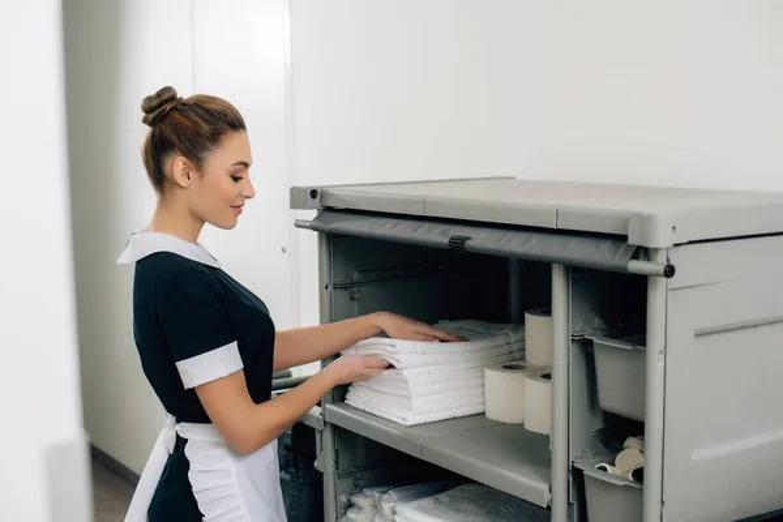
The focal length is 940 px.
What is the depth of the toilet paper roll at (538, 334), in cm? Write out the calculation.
Edge pixels: (538, 309), (538, 367)
Physical span ~ 10.2 cm
Apparent span = 367 - 309 = 58 px
Distance = focal length * physical span / apparent span = 940 * 10.2 / 58 = 165.3 cm
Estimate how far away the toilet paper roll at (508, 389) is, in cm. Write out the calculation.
Edge pixels: (506, 362), (506, 423)
Physical span ~ 10.5 cm
Apparent span = 423 - 362 = 61 px
Distance = focal length * physical span / apparent span = 940 * 10.5 / 61 = 161.8 cm
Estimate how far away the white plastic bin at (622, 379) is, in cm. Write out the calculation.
Edge pixels: (619, 339), (619, 416)
Physical span ~ 10.1 cm
Apparent span = 416 - 339 = 77 px
Distance = focal length * physical span / apparent span = 940 * 10.1 / 77 = 123.3 cm
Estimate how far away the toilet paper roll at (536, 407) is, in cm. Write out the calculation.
Edge pixels: (538, 371), (537, 433)
Physical span ~ 10.1 cm
Apparent span = sqrt((538 - 537)**2 + (433 - 371)**2) = 62 px
Distance = focal length * physical span / apparent span = 940 * 10.1 / 62 = 153.1 cm
